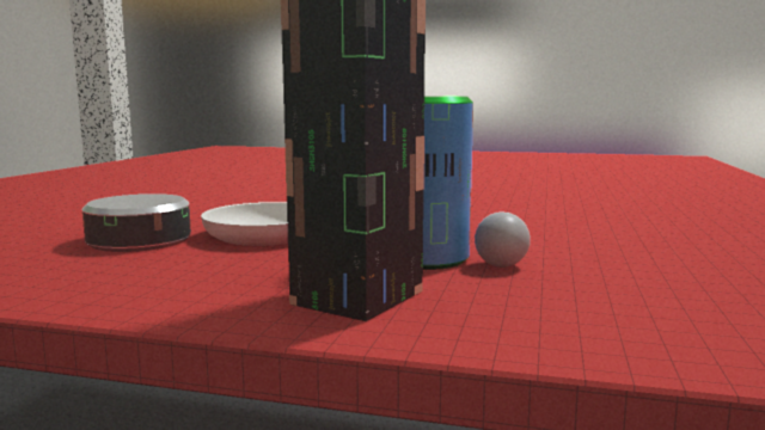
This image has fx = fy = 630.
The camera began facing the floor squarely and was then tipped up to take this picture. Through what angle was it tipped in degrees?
79°
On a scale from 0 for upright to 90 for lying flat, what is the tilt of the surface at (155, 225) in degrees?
0°
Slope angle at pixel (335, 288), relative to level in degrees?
90°
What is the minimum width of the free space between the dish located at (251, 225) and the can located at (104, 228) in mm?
10 mm
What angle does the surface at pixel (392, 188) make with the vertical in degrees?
0°
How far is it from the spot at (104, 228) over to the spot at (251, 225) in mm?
115 mm
